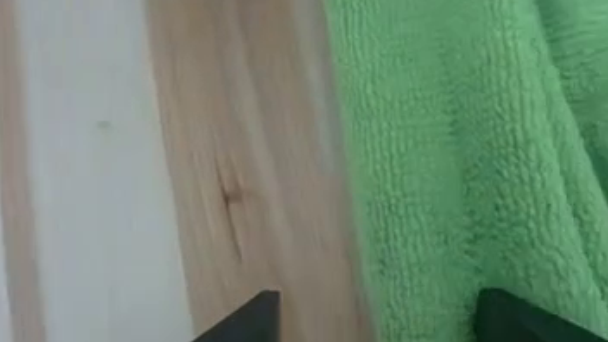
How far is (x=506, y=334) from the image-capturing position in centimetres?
8.9

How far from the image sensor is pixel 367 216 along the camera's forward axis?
0.129m

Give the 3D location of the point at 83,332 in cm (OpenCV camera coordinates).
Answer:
(-5.2, 3.9, 13.3)

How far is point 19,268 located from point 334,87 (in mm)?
90

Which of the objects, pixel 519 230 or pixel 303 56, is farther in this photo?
pixel 303 56

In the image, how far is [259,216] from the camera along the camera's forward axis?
5.35 inches

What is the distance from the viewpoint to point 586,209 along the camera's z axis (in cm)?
12.4

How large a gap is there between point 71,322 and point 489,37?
0.119 m

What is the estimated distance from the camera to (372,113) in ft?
0.439

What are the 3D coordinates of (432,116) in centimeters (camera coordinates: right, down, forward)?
(3.0, -1.3, 13.1)

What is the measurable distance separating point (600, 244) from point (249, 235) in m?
0.080

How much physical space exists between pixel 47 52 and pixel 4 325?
0.071 m

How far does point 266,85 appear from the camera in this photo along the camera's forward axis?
0.474ft

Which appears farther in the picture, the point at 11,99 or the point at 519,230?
the point at 11,99

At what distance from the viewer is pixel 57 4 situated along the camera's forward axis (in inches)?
6.18

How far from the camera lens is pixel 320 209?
0.136 meters

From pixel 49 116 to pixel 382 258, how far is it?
0.093 m

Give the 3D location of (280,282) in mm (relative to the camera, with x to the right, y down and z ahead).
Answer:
(-5, 26, 132)

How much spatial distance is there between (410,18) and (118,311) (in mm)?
99

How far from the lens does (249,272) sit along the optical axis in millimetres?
133
